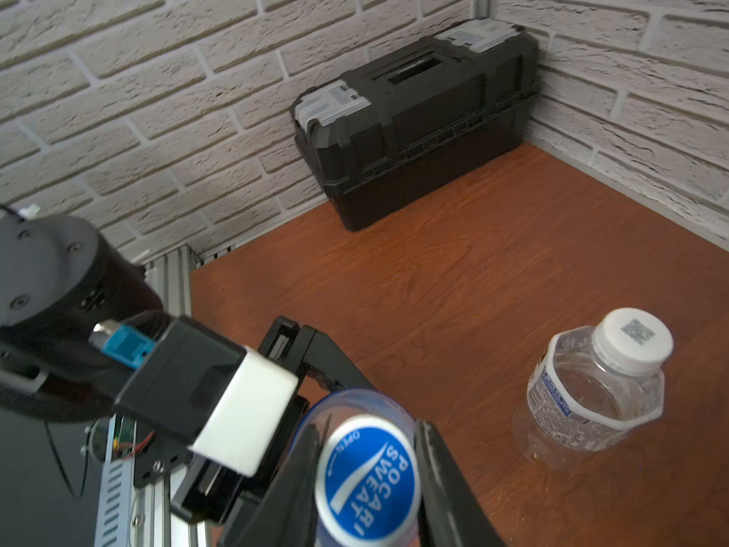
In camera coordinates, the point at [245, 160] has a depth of 59.3cm.
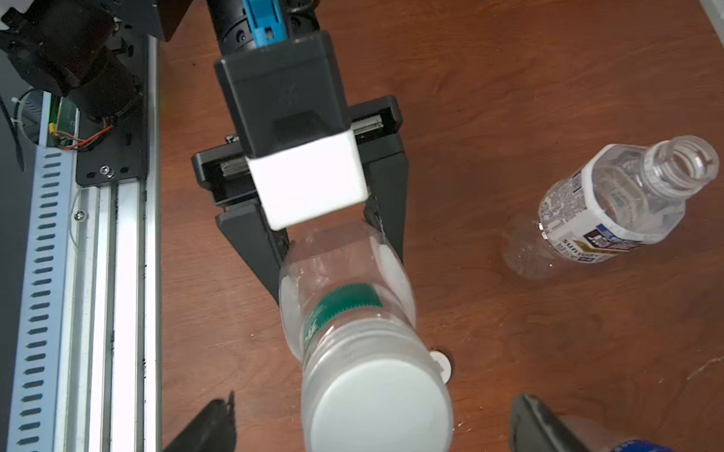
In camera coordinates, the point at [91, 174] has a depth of 40.5cm.
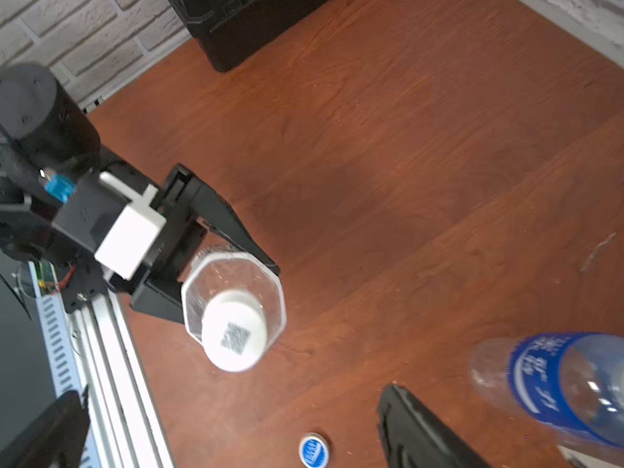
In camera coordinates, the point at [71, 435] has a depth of 7.8cm.
